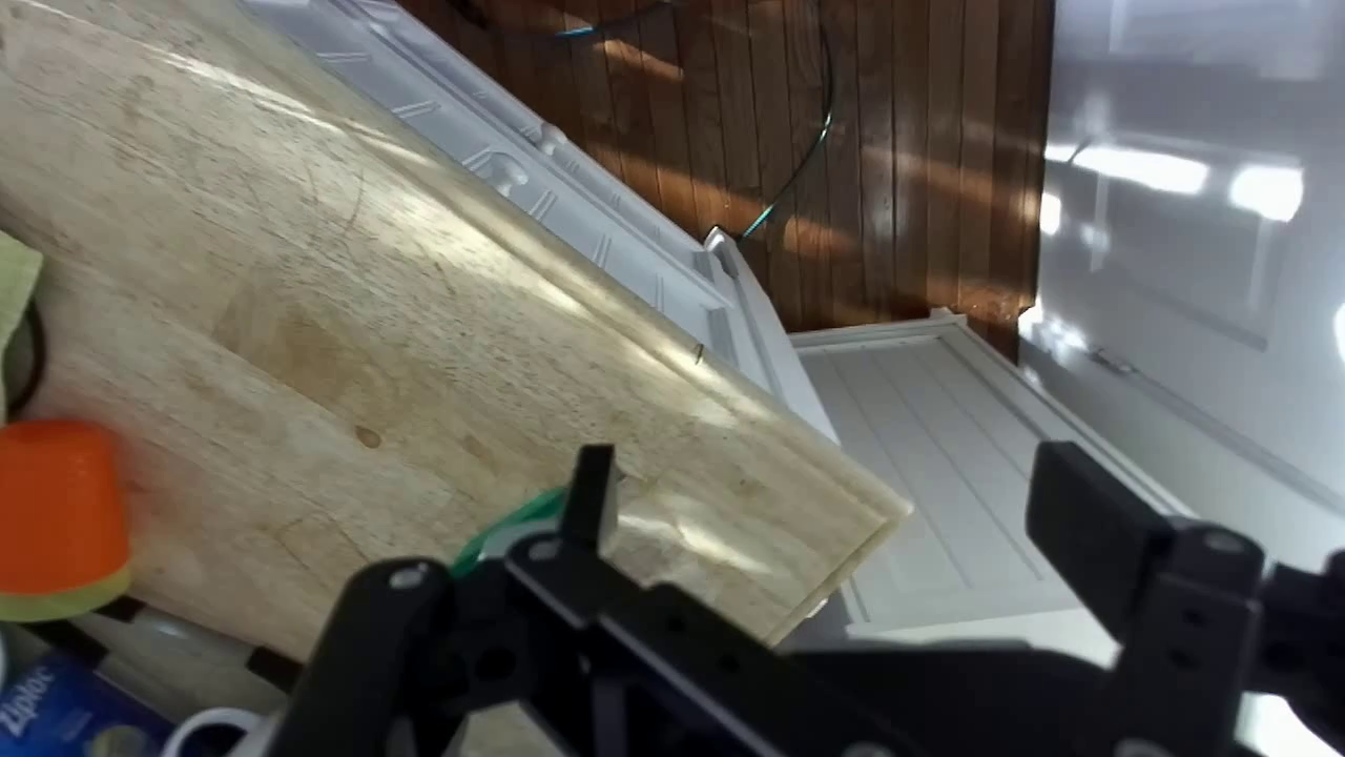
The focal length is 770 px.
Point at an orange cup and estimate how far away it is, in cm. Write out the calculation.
Position in the image: (58, 510)
Edge pixels: (66, 420), (66, 618)
Apparent size = 618 - 420 = 198 px
Physical size: about 11.6 cm
Depth = focal length * physical size / apparent size = 770 * 11.6 / 198 = 45.1 cm
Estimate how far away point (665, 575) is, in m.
0.537
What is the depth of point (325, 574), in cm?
53.0
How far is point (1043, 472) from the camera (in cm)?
15.5
